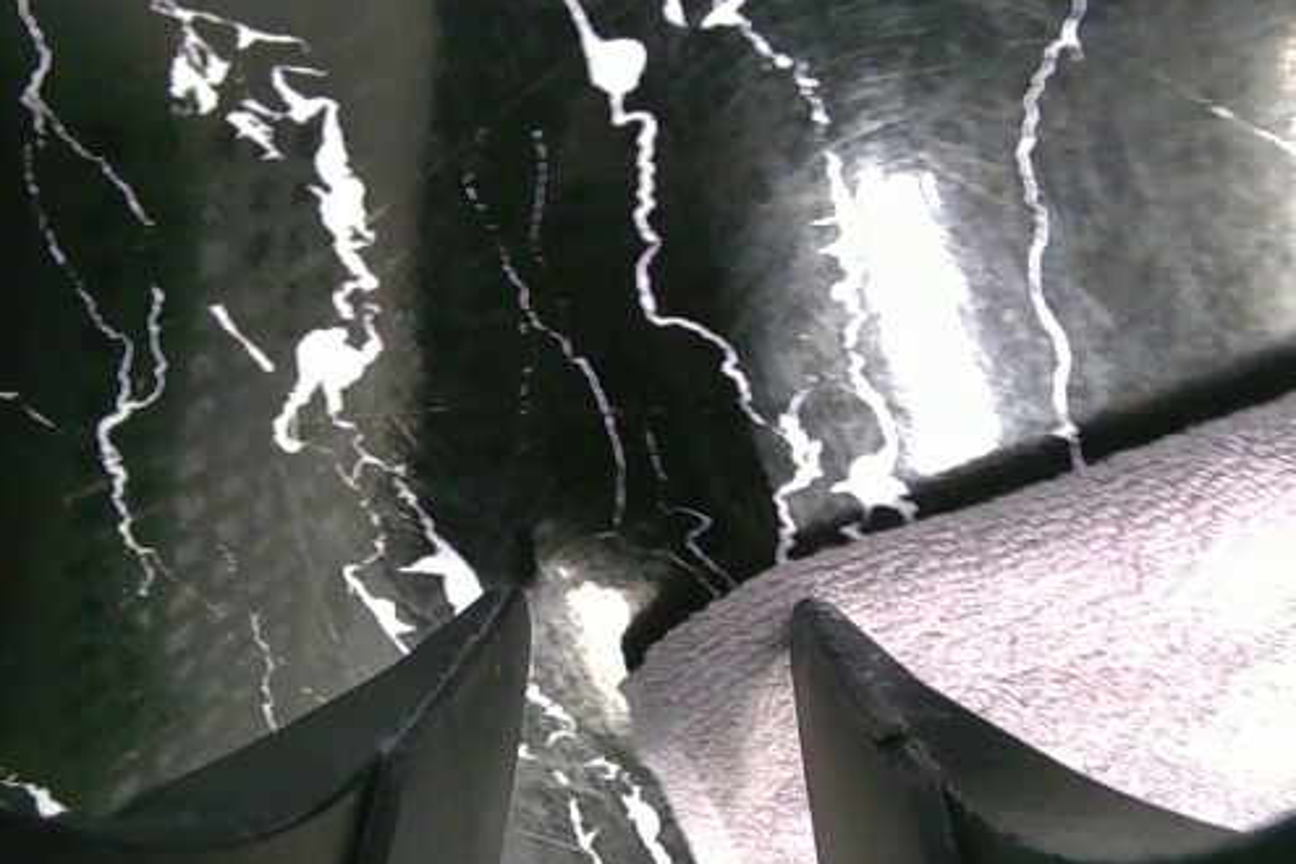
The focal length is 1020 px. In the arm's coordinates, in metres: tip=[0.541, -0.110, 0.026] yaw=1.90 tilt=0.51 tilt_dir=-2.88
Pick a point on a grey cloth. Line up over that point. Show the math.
Grey cloth: at (1239, 619)
Going straight down, the gripper lands at: (656, 587)
Offset right in the image: about 0.087 m
Offset up in the image: about -0.001 m
Image right, in the arm's axes = (cos(yaw), sin(yaw)) = (cos(1.90), sin(1.90)) = (-0.323, 0.946)
Image up, in the arm's axes = (-sin(yaw), cos(yaw)) = (-0.946, -0.323)
Move = offset right * image right + offset up * image up = 0.087 * (-0.323, 0.946) + (-0.001) * (-0.946, -0.323) = (-0.027, 0.083) m
Target = tip + move = (0.541, -0.110) + (-0.027, 0.083) = (0.514, -0.027) m
Distance to move = sqrt((-0.027)^2 + 0.083^2) = 0.087 m
Already lined up (within 0.02 m)? 0.087 >= 0.02, so no
